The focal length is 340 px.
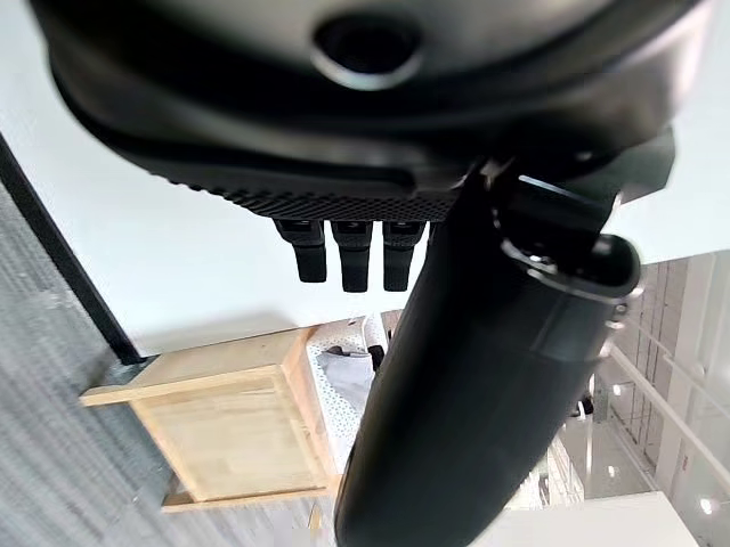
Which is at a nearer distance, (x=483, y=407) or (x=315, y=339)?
(x=483, y=407)

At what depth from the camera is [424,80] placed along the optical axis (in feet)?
0.145

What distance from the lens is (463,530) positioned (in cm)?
7.4

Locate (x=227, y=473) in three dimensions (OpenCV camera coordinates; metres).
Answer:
(-0.363, 0.441, 0.817)

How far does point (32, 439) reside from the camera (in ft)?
1.954

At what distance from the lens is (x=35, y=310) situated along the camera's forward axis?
2.116 ft

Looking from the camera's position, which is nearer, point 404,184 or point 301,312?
point 404,184

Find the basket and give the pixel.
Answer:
[338,393]

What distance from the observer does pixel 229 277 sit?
2.416 ft

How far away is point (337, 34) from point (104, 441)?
943mm

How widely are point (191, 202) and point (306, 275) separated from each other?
588 millimetres

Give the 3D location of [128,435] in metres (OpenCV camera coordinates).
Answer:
(-0.553, 0.327, 0.755)

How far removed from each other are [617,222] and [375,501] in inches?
27.34

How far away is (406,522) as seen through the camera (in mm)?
75

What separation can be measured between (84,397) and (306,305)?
467 mm

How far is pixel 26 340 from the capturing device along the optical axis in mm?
619

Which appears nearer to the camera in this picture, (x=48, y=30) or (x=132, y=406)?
(x=48, y=30)

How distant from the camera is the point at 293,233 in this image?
13.5cm
